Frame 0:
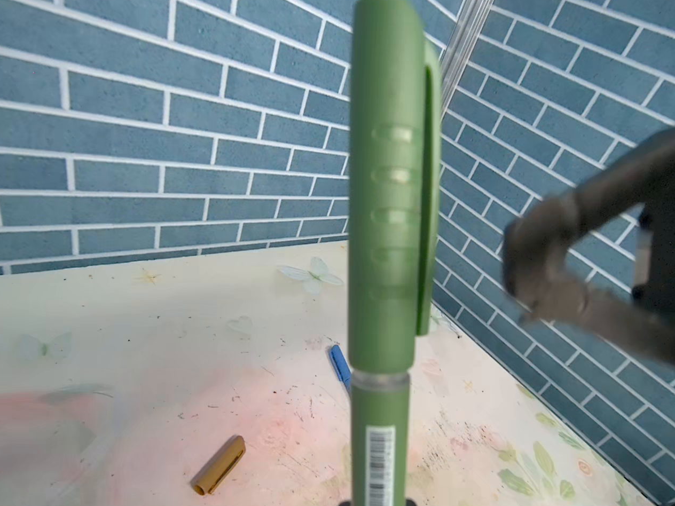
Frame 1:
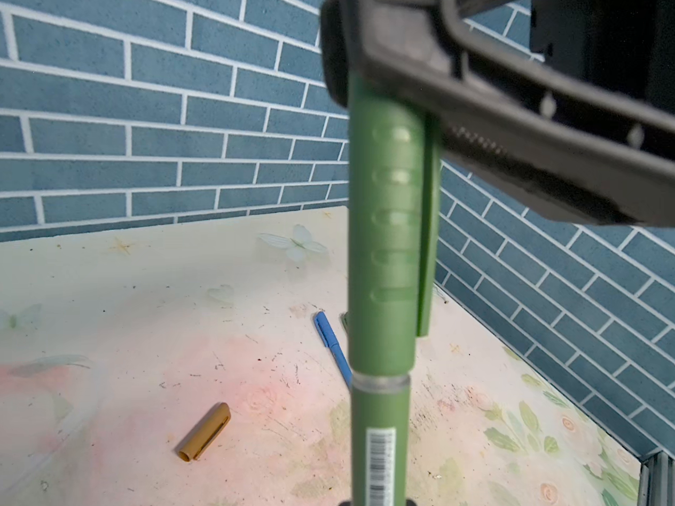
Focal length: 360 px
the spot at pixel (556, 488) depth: 0.397 metres
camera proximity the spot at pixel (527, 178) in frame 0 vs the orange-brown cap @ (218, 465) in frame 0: The orange-brown cap @ (218, 465) in frame 0
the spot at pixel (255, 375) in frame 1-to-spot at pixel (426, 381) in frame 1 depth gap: 0.075 metres
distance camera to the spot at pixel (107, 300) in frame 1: 0.420 metres
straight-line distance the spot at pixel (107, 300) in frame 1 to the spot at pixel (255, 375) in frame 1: 0.179 metres
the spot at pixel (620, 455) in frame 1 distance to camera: 0.484 metres
